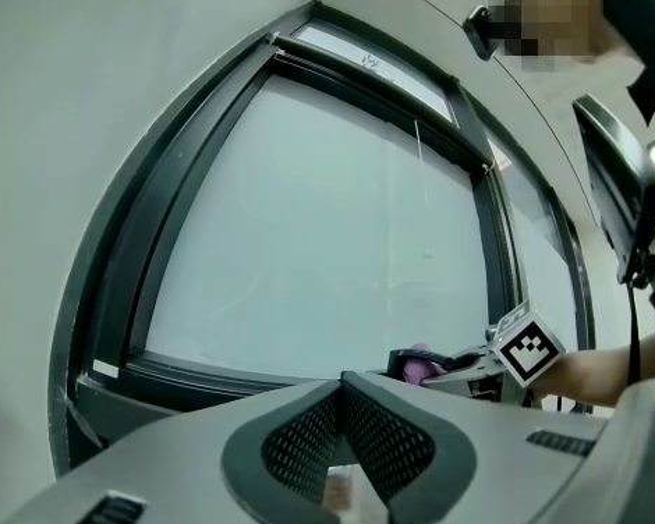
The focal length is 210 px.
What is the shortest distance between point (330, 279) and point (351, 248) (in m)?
0.079

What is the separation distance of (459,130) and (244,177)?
68.3 cm

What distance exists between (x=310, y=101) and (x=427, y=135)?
0.375 meters

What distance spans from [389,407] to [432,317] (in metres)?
0.436

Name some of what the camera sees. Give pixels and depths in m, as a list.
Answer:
- cloth [421, 364]: 0.284 m

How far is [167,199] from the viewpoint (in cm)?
22.7

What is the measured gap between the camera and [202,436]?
0.049 metres

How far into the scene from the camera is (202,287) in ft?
0.973

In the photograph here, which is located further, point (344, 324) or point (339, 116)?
point (339, 116)

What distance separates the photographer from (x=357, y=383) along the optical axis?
9.0cm

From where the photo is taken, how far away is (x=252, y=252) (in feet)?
1.120

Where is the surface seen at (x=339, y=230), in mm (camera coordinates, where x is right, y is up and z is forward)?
(23, 62, 414)

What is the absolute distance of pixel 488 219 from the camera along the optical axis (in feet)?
1.933

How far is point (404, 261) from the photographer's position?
453 mm

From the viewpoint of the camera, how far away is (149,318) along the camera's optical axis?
0.244 metres

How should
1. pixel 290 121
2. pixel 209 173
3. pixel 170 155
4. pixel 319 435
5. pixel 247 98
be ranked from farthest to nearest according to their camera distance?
pixel 290 121 > pixel 247 98 > pixel 209 173 > pixel 170 155 > pixel 319 435

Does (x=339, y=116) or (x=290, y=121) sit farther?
(x=339, y=116)

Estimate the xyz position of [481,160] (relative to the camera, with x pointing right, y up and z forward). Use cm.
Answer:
(54.7, 37.4, 61.7)
